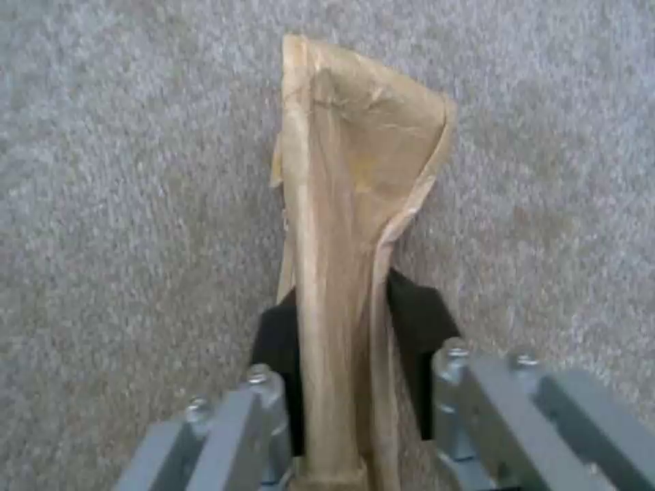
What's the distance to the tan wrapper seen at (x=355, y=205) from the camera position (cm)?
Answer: 12.5 cm
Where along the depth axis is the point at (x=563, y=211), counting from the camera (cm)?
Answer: 15.8 cm
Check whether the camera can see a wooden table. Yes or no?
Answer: no
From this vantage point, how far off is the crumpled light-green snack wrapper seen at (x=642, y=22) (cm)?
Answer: not in view
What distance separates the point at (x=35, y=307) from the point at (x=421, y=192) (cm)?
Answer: 14.7 cm
